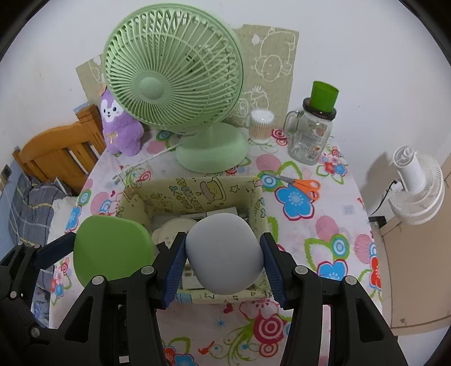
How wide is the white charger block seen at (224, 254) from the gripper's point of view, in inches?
about 1.8 inches
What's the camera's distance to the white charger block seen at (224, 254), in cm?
about 10.3 centimeters
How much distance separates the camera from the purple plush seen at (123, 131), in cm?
about 36.1 centimeters
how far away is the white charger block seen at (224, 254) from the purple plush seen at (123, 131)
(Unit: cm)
about 40.9 centimeters
